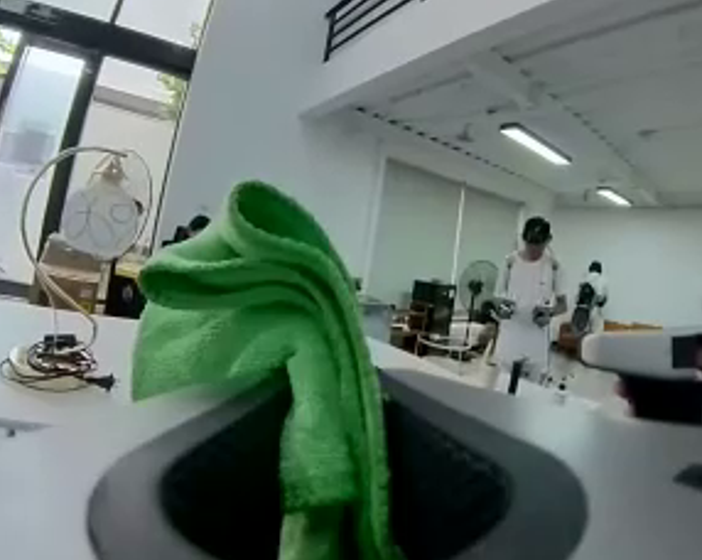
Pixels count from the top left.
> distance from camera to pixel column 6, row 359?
1.7 feet
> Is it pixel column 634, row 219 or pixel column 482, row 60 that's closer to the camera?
Pixel column 482, row 60
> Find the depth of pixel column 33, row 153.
8.5 feet
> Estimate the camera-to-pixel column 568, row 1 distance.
4.6 feet
